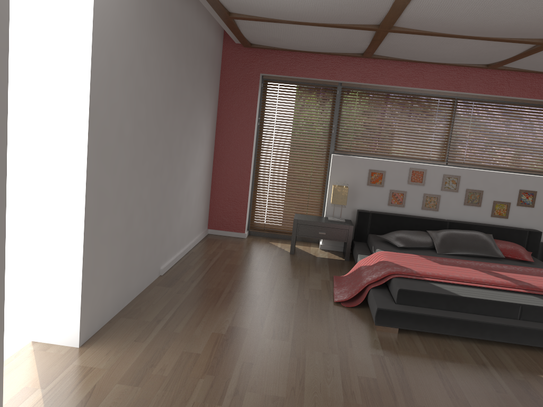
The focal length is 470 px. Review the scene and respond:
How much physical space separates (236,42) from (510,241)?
13.1ft

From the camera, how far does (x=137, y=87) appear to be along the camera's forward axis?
10.8ft

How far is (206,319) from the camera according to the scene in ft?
11.3

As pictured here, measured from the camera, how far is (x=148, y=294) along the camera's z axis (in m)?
3.82

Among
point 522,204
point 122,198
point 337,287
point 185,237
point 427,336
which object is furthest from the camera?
point 522,204

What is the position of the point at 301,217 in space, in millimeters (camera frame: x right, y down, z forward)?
(360, 169, 5658)

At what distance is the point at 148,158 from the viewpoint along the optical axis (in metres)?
3.65

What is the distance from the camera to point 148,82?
347 centimetres

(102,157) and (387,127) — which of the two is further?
(387,127)

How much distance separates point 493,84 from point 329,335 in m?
3.93

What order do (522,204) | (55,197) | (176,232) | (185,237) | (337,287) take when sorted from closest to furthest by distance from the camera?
(55,197)
(337,287)
(176,232)
(185,237)
(522,204)

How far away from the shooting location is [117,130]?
3037mm

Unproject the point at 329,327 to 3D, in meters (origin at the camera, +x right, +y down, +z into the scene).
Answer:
(0.43, 0.93, 3.52)

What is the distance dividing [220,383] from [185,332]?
26.6 inches

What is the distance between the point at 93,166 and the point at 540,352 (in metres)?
3.38

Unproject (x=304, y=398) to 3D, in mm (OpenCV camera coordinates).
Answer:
(179, 1054, 2543)

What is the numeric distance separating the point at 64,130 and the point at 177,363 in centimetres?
149

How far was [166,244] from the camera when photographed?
4395 mm

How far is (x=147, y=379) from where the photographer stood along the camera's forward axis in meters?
2.56

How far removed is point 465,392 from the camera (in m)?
2.78

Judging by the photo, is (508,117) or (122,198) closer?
(122,198)

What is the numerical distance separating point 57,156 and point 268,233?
3.89 m

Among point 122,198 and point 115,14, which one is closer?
point 115,14
